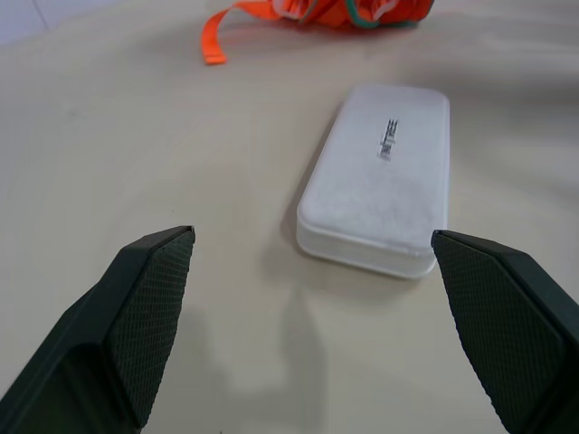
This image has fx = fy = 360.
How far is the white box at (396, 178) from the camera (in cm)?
18.5
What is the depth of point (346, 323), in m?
0.163
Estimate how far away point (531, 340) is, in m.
0.063
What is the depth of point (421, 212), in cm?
16.7
